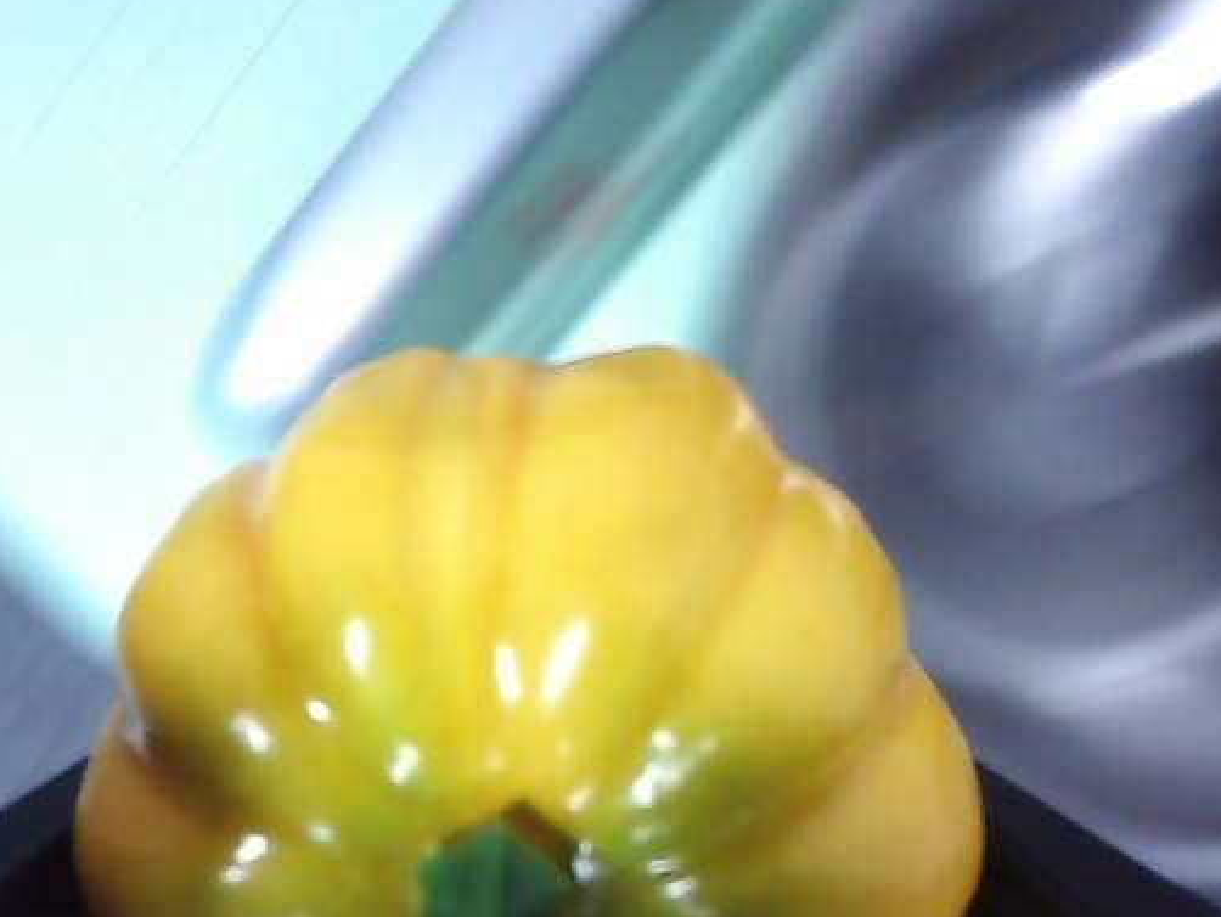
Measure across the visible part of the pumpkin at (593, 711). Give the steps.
Real size ≈ 7.0 cm
Opposite edges: (117, 711), (947, 711)
Apparent size = 947 - 117 = 830 px
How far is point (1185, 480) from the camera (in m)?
0.207
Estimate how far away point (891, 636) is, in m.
0.090
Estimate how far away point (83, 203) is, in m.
0.206
